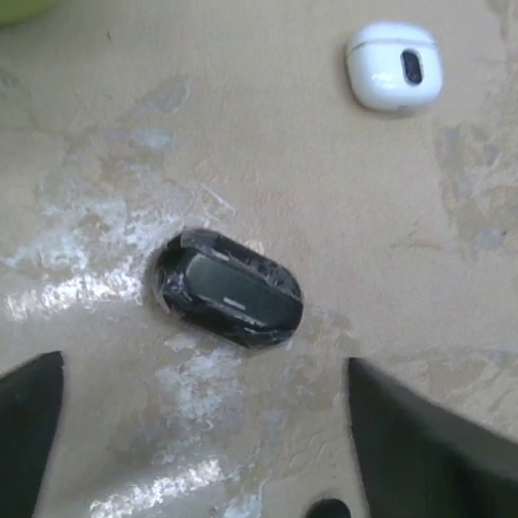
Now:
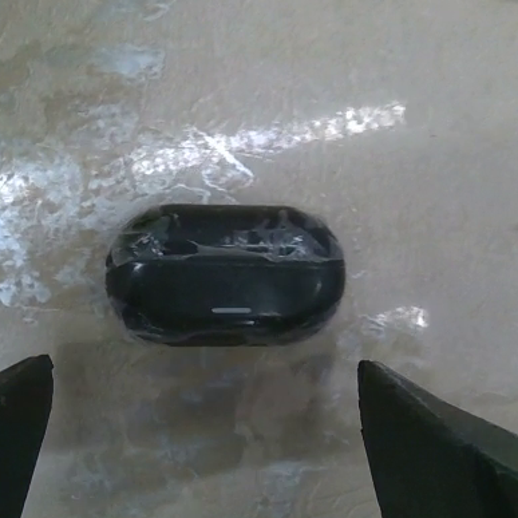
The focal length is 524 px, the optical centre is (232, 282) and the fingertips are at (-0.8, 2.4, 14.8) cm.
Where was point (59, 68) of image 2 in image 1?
[110, 141]
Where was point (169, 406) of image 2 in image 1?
[190, 370]
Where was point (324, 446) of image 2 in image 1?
[298, 397]
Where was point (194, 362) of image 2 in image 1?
[208, 338]
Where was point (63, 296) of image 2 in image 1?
[113, 290]
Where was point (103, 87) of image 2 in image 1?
[139, 154]
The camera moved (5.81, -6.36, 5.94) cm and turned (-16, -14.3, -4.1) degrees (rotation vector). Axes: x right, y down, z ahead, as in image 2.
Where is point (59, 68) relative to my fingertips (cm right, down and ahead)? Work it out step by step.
Match in image 1: (110, 141)
Lens distortion: small
With the camera's turn undone = (110, 141) rotated by (16, 14.3, 4.1) degrees = (254, -33)
Parallax in x = 254 - 59 = 195 px
Pixels from centre = 254 - 232 = 22 px
Depth = (focal length × move right - pixels from centre × move ahead) / parallax = (524 × 5.81 - 22 × 5.94) / 195 = (3044.44 - 130.68) / 195 = 2913.76 / 195 = 14.9 cm
Right of the camera = (x - centre x) × depth / focal length = (59 - 232) × 14.9 / 524 = -4.9 cm
Down from the camera = (y - centre y) × depth / focal length = (68 - 282) × 14.9 / 524 = -6.1 cm
From the fingertips = (right, down, depth) - fingertips = (-4.9, -6.1, 14.9) - (-0.8, 2.4, 14.8) = (-4.1, -8.5, 0.1) cm
Is that point where the fingertips would close? no
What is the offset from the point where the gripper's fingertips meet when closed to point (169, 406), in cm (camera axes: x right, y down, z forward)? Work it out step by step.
Match in image 1: (190, 370)
Lens distortion: small
With the camera's turn undone = (190, 370) rotated by (16, 14.3, 4.1) degrees = (321, 224)
Parallax in y = 224 - 406 = -182 px
Pixels from centre = 224 - 282 = -58 px
Depth = (focal length × move down - pixels from centre × move ahead) / parallax = (524 × (-6.36) - (-58) × 5.94) / (-182) = (-3332.64 - (-344.52)) / (-182) = -2988.12 / (-182) = 16.4 cm
Right of the camera = (x - centre x) × depth / focal length = (169 - 232) × 16.4 / 524 = -2.0 cm
Down from the camera = (y - centre y) × depth / focal length = (406 - 282) × 16.4 / 524 = 3.9 cm
From the fingertips = (right, down, depth) - fingertips = (-2.0, 3.9, 16.4) - (-0.8, 2.4, 14.8) = (-1.2, 1.5, 1.6) cm
Is that point where the fingertips would close? no
